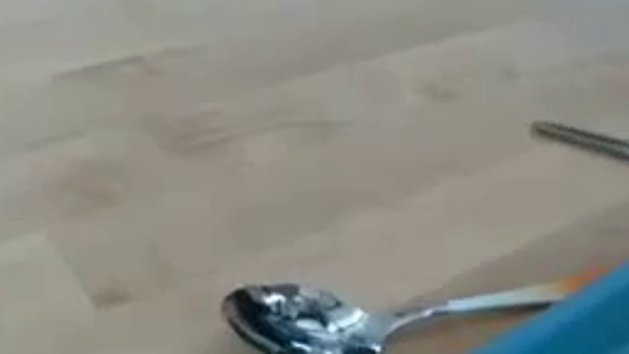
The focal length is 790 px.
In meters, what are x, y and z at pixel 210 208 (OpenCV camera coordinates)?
(-0.043, 0.013, 0.321)

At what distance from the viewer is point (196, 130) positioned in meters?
0.357

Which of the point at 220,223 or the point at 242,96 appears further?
the point at 242,96

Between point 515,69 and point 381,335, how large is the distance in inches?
8.58

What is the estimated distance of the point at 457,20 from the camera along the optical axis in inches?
18.80

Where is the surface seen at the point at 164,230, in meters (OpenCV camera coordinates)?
(-0.059, 0.021, 0.307)

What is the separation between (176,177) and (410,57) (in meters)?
0.166

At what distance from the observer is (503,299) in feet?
1.024

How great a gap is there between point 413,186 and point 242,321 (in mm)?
126

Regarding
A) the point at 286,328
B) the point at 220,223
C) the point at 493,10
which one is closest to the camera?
the point at 286,328

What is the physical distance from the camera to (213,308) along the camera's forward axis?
28.3 cm

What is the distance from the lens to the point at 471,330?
300 millimetres

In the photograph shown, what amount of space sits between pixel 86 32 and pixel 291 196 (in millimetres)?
148

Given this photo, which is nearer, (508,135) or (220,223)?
(220,223)

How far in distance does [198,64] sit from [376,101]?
3.57 inches

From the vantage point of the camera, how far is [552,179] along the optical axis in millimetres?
379

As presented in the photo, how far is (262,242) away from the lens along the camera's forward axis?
1.024 feet

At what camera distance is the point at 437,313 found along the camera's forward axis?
0.986 feet

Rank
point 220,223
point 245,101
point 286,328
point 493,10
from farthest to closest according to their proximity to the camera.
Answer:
point 493,10
point 245,101
point 220,223
point 286,328

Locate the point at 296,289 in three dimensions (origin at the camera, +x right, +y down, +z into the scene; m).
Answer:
(-0.007, 0.040, 0.281)

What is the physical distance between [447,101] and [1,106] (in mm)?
218

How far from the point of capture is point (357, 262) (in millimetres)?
315

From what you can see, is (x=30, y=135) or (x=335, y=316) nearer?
(x=335, y=316)
